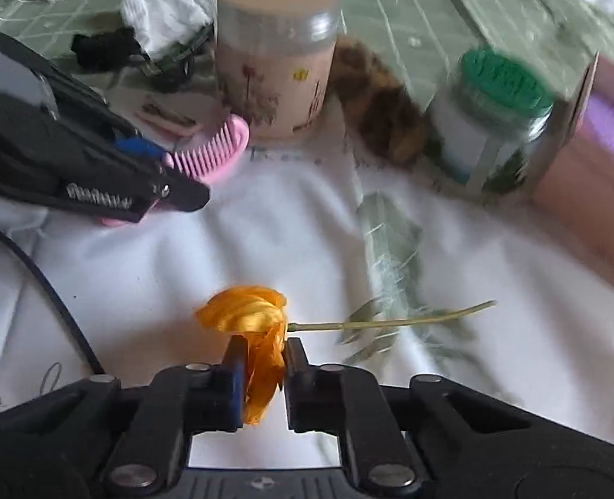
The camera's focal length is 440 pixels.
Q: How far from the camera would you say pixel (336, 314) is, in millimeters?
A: Approximately 206 millimeters.
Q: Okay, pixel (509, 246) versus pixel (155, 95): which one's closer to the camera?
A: Pixel (509, 246), it seems.
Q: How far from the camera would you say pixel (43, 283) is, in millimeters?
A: Maybe 188 millimeters.
